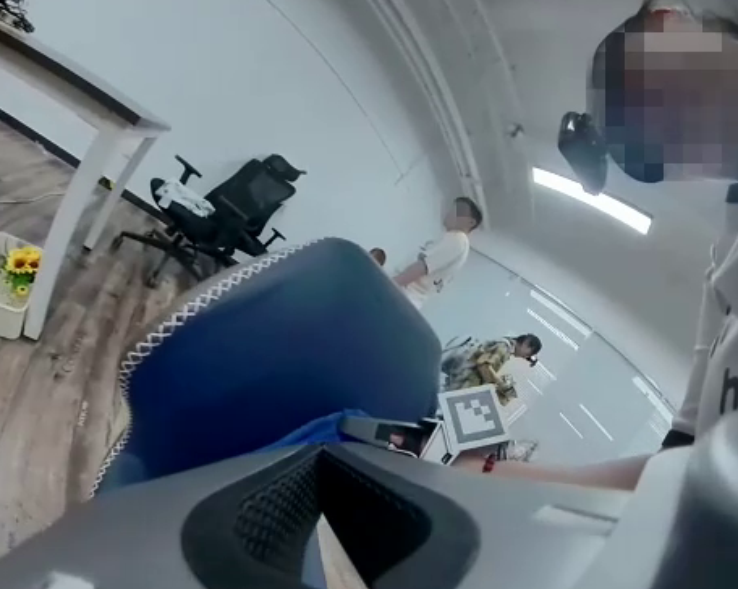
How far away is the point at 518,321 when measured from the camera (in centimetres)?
294.8

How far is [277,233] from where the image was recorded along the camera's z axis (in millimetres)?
2147

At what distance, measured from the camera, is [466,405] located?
0.803 ft

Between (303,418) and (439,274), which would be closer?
(303,418)

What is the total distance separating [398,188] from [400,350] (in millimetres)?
3166

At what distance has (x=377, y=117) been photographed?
2.480m

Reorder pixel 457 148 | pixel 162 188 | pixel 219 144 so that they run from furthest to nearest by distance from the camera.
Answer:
1. pixel 457 148
2. pixel 219 144
3. pixel 162 188

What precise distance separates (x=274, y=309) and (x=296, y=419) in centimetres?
13.0

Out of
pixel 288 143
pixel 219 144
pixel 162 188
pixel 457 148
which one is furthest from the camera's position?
pixel 457 148

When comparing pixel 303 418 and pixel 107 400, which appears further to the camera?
pixel 107 400

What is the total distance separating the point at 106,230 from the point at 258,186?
1112 millimetres

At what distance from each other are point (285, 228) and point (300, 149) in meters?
0.835

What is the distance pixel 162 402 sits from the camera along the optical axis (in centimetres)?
15.4

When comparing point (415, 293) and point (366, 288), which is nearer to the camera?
point (366, 288)

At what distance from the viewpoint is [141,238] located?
3.667 ft

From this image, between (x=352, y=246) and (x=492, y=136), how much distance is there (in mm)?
3626

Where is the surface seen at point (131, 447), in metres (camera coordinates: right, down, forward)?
(-0.294, 0.192, 0.180)

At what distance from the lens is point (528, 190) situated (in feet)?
10.280

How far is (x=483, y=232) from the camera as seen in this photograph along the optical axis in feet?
12.389

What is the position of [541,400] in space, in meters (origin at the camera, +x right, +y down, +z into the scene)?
(1.992, 1.124, 2.403)

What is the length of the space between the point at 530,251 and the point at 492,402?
3823 mm

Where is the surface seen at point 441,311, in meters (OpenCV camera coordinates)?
(1.024, 0.229, 3.464)

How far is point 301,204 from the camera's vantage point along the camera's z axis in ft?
8.168
